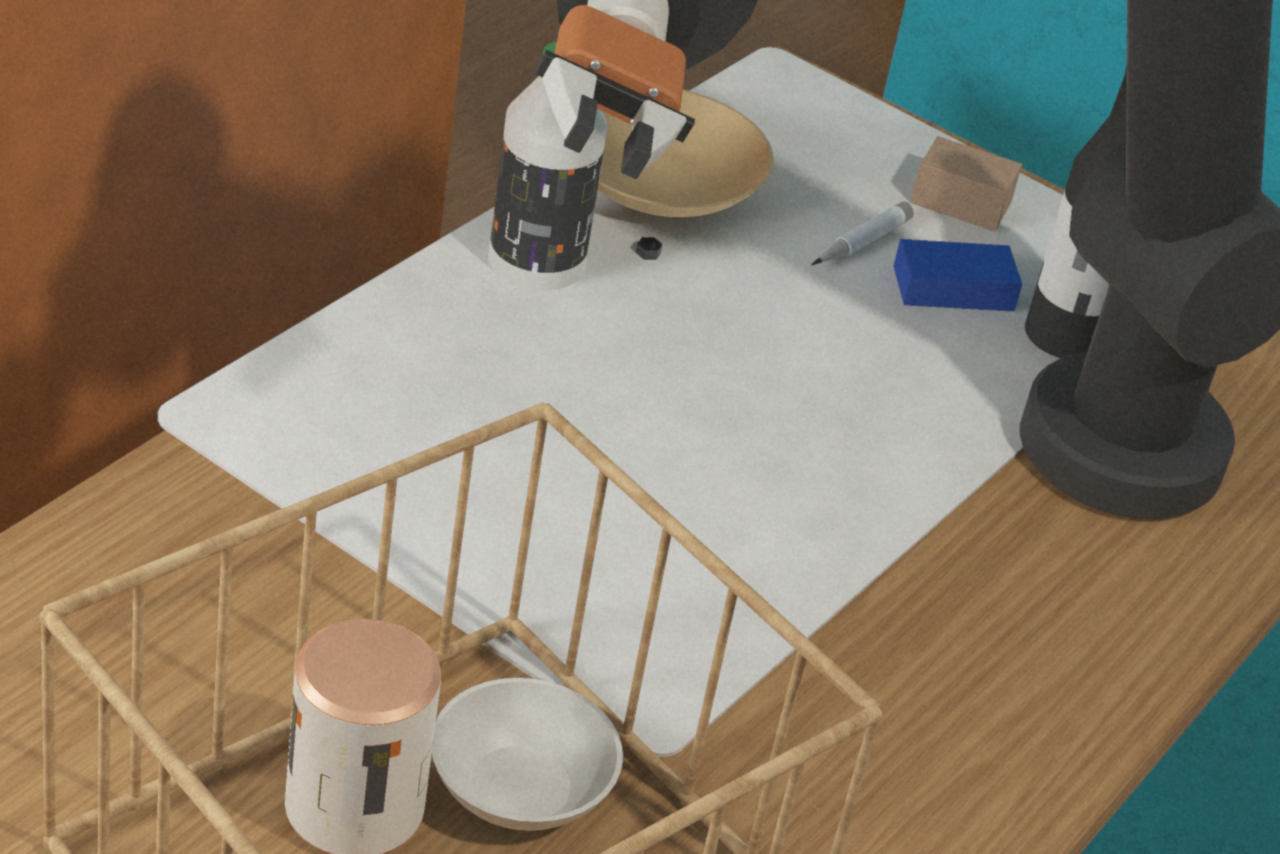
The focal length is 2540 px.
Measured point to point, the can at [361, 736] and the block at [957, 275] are 0.67 metres apart.
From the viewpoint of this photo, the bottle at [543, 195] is 1.69 metres away.
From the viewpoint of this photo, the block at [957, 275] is 1.77 metres away.
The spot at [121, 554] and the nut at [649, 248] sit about 0.47 metres from each other.
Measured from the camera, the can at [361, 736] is 1.27 metres away.
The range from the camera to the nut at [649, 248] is 1.78 metres.
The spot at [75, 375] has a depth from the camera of 2.03 metres.
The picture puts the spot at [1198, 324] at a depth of 1.54 metres.
